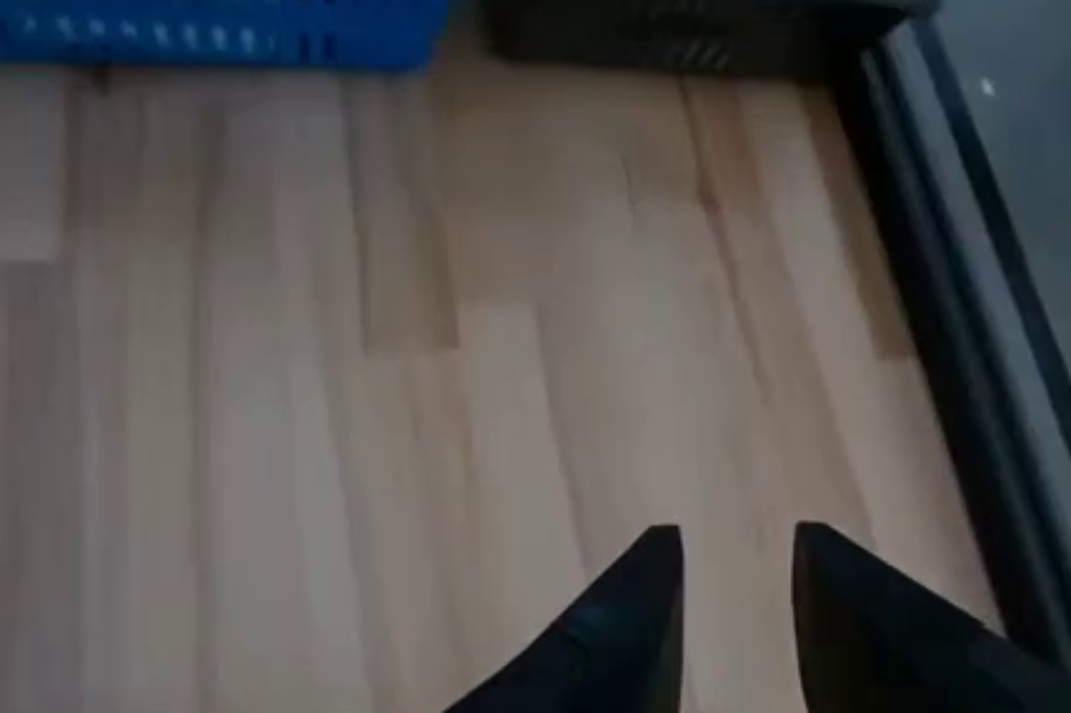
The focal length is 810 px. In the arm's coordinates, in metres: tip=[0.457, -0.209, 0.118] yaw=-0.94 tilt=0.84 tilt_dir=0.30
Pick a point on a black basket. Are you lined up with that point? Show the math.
Black basket: pixel (706, 18)
Where the gripper would land if lowered straight down: (543, 665)
Gap right in the picture ≈ 0.029 m
Gap up in the picture ≈ 0.191 m
Picture right, in the arm's axes = (cos(yaw), sin(yaw)) = (cos(-0.94), sin(-0.94)) = (0.590, -0.808)
Picture up, in the arm's axes = (-sin(yaw), cos(yaw)) = (0.808, 0.590)
Move = gap right · picture right + gap up · picture up = 0.029 · (0.590, -0.808) + 0.191 · (0.808, 0.590) = (0.171, 0.089) m
Target = tip + move = (0.457, -0.209) + (0.171, 0.089) = (0.628, -0.120) m
Length of the move = √(0.171² + 0.089²) = 0.193 m
Lined up (within 0.02 m)? 0.193 ≥ 0.02, so no
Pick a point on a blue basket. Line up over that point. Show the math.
Blue basket: pixel (316, 16)
Where the gripper would land if lowered straight down: (543, 665)
Gap right in the picture ≈ -0.080 m
Gap up in the picture ≈ 0.158 m
Picture right, in the arm's axes = (cos(yaw), sin(yaw)) = (cos(-0.94), sin(-0.94)) = (0.590, -0.808)
Picture up, in the arm's axes = (-sin(yaw), cos(yaw)) = (0.808, 0.590)
Move = gap right · picture right + gap up · picture up = -0.080 · (0.590, -0.808) + 0.158 · (0.808, 0.590) = (0.080, 0.158) m
Target = tip + move = (0.457, -0.209) + (0.080, 0.158) = (0.537, -0.051) m
Length of the move = √(0.080² + 0.158²) = 0.177 m
Lined up to begin with (within 0.02 m)? 0.177 ≥ 0.02, so no
